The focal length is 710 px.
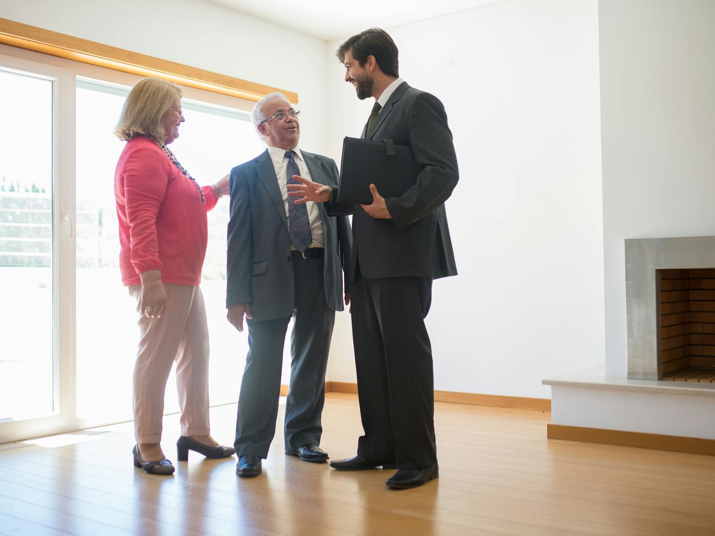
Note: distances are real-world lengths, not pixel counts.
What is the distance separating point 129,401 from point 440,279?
217cm

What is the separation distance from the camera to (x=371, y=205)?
243 cm

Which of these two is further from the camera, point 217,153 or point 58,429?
point 217,153

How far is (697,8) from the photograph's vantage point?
3281 millimetres

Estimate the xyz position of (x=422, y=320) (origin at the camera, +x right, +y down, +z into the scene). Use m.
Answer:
(0.23, 0.19, 2.53)

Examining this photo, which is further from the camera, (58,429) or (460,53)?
(460,53)

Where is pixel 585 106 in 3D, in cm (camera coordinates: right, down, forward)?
(136, -96, 421)

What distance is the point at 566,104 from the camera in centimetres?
427

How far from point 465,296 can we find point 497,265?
0.30 m

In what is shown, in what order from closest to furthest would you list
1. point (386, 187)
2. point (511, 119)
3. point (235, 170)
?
point (386, 187) < point (235, 170) < point (511, 119)

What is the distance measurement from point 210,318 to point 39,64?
185 cm

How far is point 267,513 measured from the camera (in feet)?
7.32

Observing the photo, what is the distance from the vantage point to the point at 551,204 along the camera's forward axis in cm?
433

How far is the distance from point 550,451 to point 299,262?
1.40 meters

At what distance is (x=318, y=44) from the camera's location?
533cm

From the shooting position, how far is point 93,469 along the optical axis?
290cm

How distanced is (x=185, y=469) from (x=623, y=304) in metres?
2.21

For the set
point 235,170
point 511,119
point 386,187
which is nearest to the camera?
point 386,187

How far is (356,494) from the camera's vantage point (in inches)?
95.0

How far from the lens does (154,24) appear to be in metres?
4.11

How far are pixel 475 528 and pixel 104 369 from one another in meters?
2.65

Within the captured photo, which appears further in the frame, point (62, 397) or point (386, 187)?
point (62, 397)

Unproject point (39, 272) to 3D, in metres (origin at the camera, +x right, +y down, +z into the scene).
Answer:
(-1.64, 0.02, 3.67)
